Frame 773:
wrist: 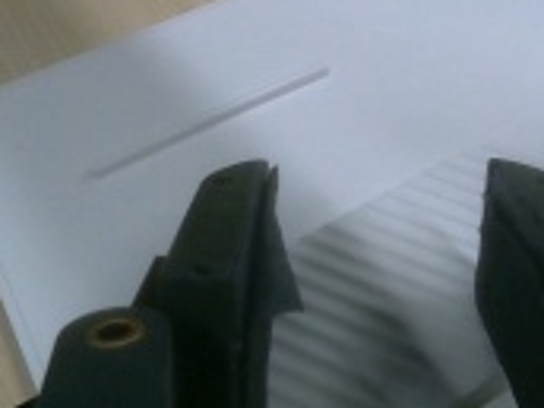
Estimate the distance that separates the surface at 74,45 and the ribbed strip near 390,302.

The distance of the surface at 74,45 from the ribbed strip near 390,302 is about 0.120 m.

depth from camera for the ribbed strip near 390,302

The z-distance from the camera to the ribbed strip near 390,302 is 0.110 m.

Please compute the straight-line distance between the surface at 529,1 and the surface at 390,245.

As the crow flies, the surface at 529,1 to the surface at 390,245 is 0.085 m.

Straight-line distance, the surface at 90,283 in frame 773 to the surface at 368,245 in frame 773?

The straight-line distance between the surface at 90,283 in frame 773 and the surface at 368,245 in frame 773 is 0.050 m.

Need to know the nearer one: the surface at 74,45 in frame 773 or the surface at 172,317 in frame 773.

Looking at the surface at 74,45 in frame 773 and the surface at 172,317 in frame 773, the camera sits closer to the surface at 172,317 in frame 773.

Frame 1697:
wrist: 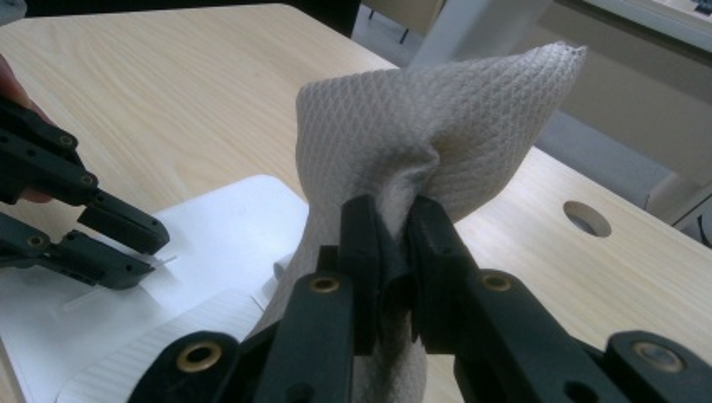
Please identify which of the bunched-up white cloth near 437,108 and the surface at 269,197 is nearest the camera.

The nearer to the camera, of the bunched-up white cloth near 437,108 and the surface at 269,197, is the bunched-up white cloth near 437,108.

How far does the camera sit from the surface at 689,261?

Along the camera's viewing axis, the surface at 689,261 is 0.358 m out.

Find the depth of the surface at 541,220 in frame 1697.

Relative to the camera, the surface at 541,220 in frame 1697 sits at a depth of 0.346 m.

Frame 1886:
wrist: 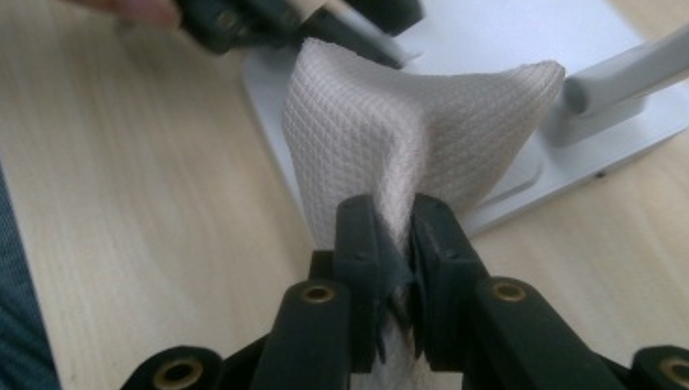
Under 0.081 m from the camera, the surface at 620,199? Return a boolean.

false

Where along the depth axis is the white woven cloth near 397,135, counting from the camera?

The depth at the white woven cloth near 397,135 is 0.089 m.

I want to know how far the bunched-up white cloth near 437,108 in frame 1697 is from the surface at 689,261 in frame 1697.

A string stretched from the bunched-up white cloth near 437,108 in frame 1697 to the surface at 689,261 in frame 1697 would measure 0.416 m.

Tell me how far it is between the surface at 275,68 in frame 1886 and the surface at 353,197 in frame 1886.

The distance from the surface at 275,68 in frame 1886 to the surface at 353,197 in frame 1886 is 0.118 m.

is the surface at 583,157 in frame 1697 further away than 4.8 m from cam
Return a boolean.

false

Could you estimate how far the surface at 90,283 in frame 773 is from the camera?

The surface at 90,283 in frame 773 appears at a camera distance of 0.126 m.

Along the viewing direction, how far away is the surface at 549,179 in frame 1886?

The distance between the lens and the surface at 549,179 in frame 1886 is 0.158 m.

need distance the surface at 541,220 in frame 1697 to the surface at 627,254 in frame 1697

The surface at 541,220 in frame 1697 and the surface at 627,254 in frame 1697 are 0.086 m apart.

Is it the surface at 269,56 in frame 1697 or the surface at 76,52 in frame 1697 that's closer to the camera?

Looking at the surface at 269,56 in frame 1697 and the surface at 76,52 in frame 1697, the camera sits closer to the surface at 76,52 in frame 1697.

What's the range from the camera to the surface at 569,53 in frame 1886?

The distance between the lens and the surface at 569,53 in frame 1886 is 0.180 m.

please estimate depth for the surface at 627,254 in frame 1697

The z-distance from the camera to the surface at 627,254 in frame 1697 is 0.342 m.

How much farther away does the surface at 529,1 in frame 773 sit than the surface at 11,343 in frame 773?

The offset in depth of the surface at 529,1 in frame 773 relative to the surface at 11,343 in frame 773 is 0.027 m.

